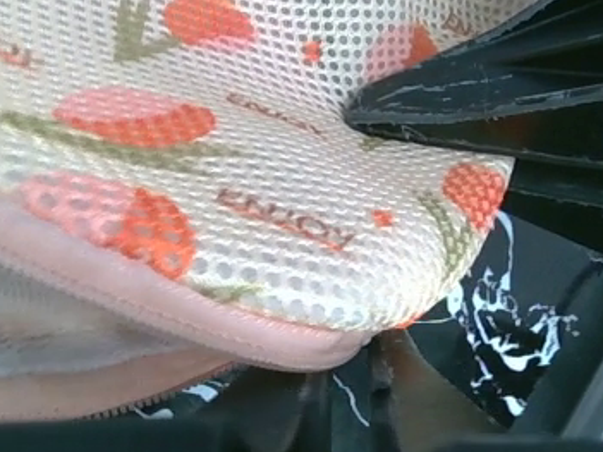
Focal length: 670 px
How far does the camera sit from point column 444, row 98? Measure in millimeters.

150 millimeters

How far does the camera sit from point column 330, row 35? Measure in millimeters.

171 millimeters

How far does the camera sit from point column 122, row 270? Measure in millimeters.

101 millimeters

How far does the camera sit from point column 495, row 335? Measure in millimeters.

249 millimeters

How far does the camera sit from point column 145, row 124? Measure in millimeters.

131 millimeters

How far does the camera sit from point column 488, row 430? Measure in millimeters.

77 millimeters

